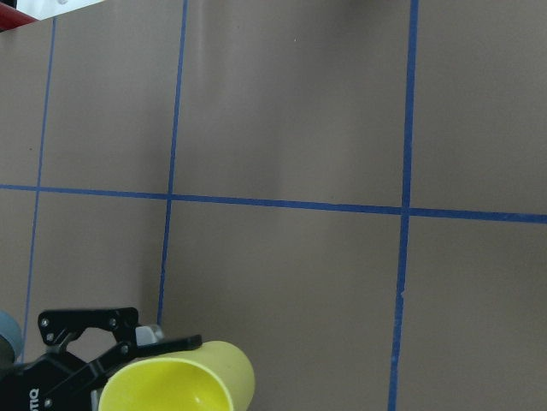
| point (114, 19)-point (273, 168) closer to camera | point (273, 168) |
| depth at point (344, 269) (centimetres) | 51 |
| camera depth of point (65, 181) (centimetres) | 74 |
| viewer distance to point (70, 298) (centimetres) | 71 |
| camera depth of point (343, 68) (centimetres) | 51 |
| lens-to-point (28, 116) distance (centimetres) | 80 |
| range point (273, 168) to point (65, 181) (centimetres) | 43 |
